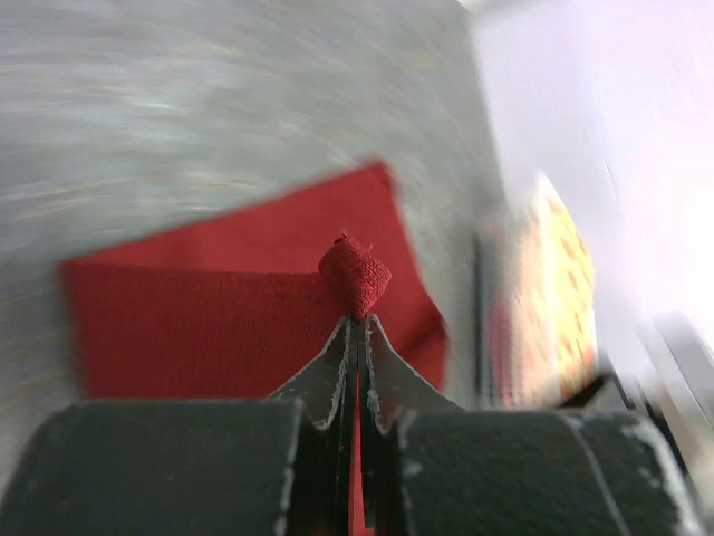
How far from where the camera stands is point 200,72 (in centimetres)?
28.0

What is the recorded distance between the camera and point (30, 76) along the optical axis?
20.1 centimetres

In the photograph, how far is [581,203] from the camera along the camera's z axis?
2.485 ft

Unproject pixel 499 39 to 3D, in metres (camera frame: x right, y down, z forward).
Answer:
(0.248, -0.420, 0.792)

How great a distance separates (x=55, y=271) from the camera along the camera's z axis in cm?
19.8

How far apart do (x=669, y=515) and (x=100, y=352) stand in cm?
22.9

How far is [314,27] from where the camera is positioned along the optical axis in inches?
15.30

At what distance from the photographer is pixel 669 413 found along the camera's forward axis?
0.237 meters

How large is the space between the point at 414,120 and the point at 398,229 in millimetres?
160

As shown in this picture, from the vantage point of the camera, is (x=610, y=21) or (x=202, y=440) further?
(x=610, y=21)

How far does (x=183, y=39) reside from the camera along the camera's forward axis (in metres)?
0.273

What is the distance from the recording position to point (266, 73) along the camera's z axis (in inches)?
12.97

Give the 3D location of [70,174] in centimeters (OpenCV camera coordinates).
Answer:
(-14.1, -4.6, 20.9)

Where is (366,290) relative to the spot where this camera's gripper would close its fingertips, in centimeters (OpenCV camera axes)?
(0.3, -1.1, 0.1)

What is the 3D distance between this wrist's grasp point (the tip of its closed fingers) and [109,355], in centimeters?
13.3

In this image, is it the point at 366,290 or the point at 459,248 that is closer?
the point at 366,290

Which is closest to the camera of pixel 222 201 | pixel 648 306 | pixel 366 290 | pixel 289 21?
pixel 366 290

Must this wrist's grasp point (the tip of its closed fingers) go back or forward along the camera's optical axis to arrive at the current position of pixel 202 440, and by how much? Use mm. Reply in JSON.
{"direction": "back", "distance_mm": 117}

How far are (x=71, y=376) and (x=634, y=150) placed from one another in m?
0.802

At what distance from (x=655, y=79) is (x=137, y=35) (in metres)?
0.741

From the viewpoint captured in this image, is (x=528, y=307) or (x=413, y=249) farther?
(x=528, y=307)

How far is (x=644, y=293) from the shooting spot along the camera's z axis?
0.726 meters

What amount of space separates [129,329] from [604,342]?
0.784m

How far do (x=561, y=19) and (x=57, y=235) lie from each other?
0.822 metres

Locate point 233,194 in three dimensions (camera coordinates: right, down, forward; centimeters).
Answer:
(-8.5, -4.9, 28.8)

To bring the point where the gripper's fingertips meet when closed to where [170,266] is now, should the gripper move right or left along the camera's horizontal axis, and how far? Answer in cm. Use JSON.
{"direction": "left", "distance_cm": 10.4}

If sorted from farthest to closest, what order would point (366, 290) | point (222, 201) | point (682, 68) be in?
point (682, 68) → point (222, 201) → point (366, 290)
